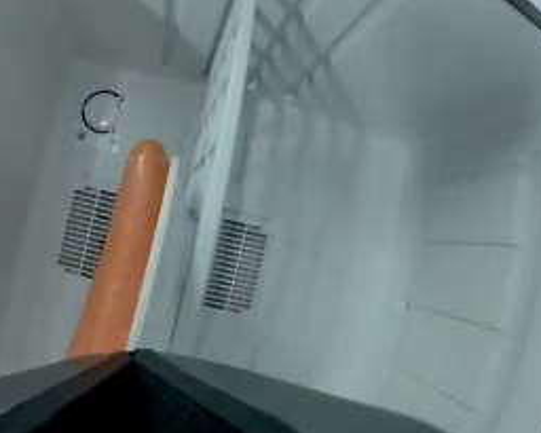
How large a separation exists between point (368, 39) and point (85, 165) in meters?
0.262

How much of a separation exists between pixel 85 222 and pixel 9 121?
0.128 meters

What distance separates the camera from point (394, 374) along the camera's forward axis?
335 millimetres

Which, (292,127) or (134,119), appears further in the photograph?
(292,127)

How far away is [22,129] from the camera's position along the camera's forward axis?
187mm

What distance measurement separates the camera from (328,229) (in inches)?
13.94

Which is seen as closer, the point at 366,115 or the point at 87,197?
the point at 87,197

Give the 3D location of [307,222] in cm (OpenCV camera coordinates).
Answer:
(3.8, 0.6, 34.6)

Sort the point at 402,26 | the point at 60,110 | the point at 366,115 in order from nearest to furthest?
the point at 402,26 → the point at 60,110 → the point at 366,115

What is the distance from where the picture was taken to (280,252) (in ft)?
1.106

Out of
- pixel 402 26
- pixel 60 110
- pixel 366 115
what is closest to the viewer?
pixel 402 26

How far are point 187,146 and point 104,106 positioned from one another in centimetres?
9.3

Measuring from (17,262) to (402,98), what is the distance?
0.383 meters

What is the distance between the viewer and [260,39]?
0.225 metres

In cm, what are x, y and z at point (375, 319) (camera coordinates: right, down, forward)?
(11.9, 11.2, 36.9)

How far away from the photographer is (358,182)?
1.199 feet

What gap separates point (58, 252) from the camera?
258 mm

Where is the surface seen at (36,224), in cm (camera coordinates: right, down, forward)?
(-21.6, 1.1, 24.5)

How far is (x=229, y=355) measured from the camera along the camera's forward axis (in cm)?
32.0

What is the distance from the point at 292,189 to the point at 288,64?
0.127m

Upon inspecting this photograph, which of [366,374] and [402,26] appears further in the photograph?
[366,374]

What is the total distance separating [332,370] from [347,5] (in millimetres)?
340

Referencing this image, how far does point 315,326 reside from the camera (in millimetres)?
350
